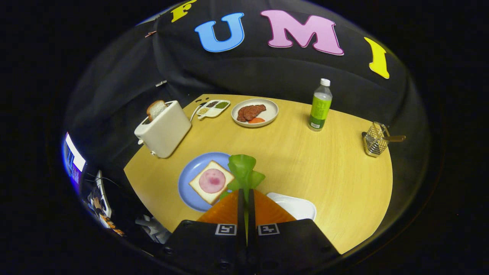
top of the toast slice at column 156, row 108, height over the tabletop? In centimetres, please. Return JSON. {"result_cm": 20.8}
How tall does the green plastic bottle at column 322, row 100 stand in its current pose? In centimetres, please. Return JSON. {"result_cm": 20.8}
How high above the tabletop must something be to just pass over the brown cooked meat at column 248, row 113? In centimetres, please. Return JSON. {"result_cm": 3.4}
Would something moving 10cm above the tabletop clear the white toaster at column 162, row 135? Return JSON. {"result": false}
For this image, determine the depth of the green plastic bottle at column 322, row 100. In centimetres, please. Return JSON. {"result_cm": 31.0}
